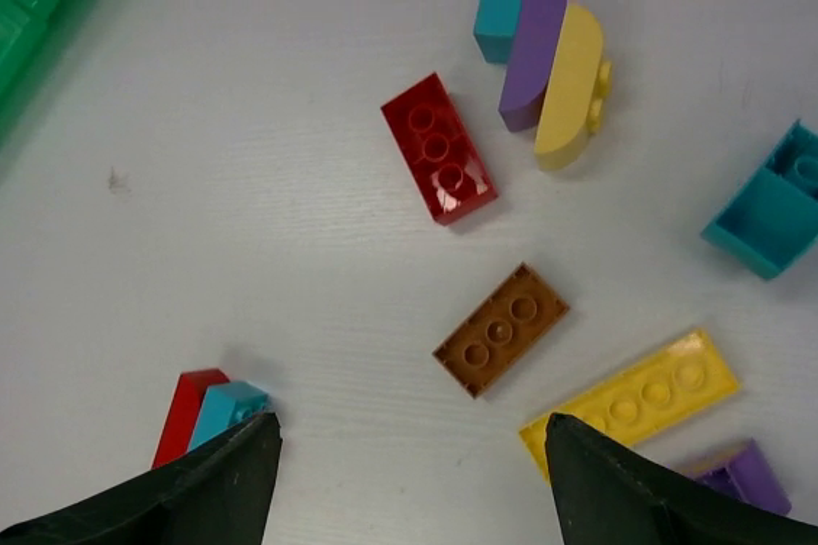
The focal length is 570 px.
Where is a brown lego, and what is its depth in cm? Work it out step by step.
Position in the image: (519, 312)
Opposite edges: (454, 377), (545, 286)
Size in the image = sqrt((545 - 454)^2 + (377 - 286)^2) = 129 px
Actual size ≈ 6.2 cm
Distance from the camera = focal length * actual size / size in the image = 570 * 6.2 / 129 = 27.4 cm
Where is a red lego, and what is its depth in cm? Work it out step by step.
Position in the image: (441, 158)
Opposite edges: (407, 91), (469, 213)
Size in the image = sqrt((469 - 407)^2 + (213 - 91)^2) = 137 px
Actual size ≈ 6.5 cm
Distance from the camera = focal length * actual size / size in the image = 570 * 6.5 / 137 = 27.0 cm
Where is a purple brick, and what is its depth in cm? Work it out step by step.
Position in the image: (538, 25)
Opposite edges: (510, 59), (549, 68)
Size in the image = sqrt((549 - 510)^2 + (68 - 59)^2) = 40 px
Actual size ≈ 1.8 cm
Distance from the camera = focal length * actual size / size in the image = 570 * 1.8 / 40 = 25.6 cm
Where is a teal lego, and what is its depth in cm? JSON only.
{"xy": [796, 194], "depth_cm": 19.9}
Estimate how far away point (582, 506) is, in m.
0.117
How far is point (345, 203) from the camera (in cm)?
30.7
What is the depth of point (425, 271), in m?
0.294
